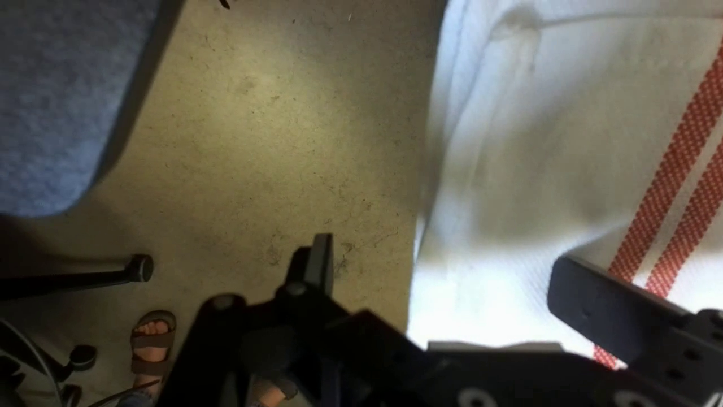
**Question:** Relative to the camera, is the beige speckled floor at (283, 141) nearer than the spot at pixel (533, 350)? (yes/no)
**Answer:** No.

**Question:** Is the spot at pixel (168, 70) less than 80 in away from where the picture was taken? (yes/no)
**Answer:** Yes.

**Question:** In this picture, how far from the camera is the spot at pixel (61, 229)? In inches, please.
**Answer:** 42.4 in from the camera.

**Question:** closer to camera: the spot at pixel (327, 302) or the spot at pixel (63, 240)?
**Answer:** The spot at pixel (327, 302) is in front.

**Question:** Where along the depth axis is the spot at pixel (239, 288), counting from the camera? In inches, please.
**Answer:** 46.0 in.

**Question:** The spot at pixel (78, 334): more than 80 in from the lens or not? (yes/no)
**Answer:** No.

